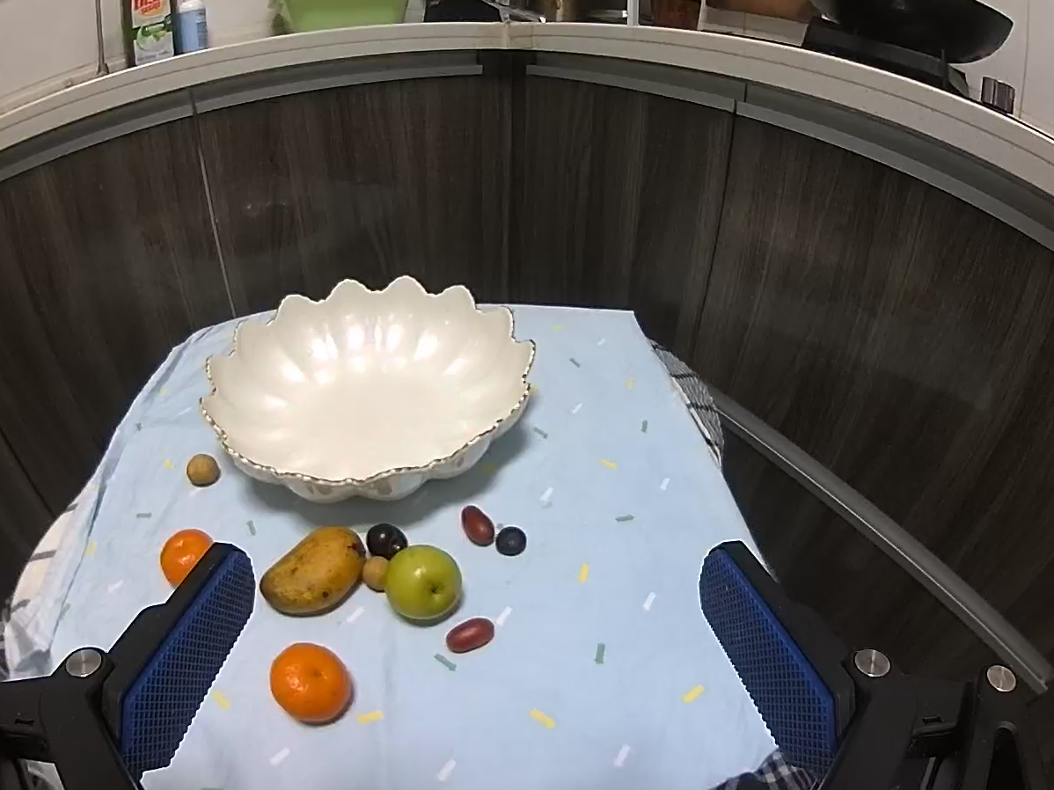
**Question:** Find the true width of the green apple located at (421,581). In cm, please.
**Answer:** Maybe 4.7 cm.

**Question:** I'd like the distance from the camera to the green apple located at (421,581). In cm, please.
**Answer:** It's roughly 30.7 cm from the lens.

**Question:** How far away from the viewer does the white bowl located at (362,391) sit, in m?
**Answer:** It's roughly 0.511 m from the lens.

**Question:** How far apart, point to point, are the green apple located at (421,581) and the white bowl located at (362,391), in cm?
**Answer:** About 24.5 cm, straight-line.

